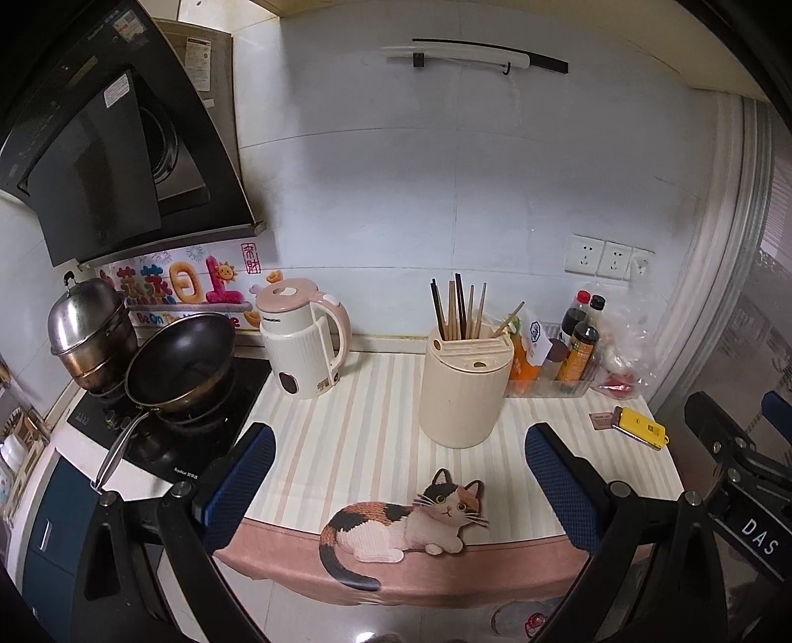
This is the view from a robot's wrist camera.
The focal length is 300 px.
Prompt: Reply with right or left: which side of the black pan @ x=181, y=362 is the cream ribbed utensil holder @ x=464, y=387 on in the image?
Response: right

Prompt: Is the cream ribbed utensil holder @ x=464, y=387 less wide than 29 centimetres? Write 1 for yes and 0 for no.
Response: 1

Prompt: For the pink-and-white kettle, the stationary target, which direction must the cream ribbed utensil holder @ x=464, y=387 be moved horizontally in the image?
Response: left

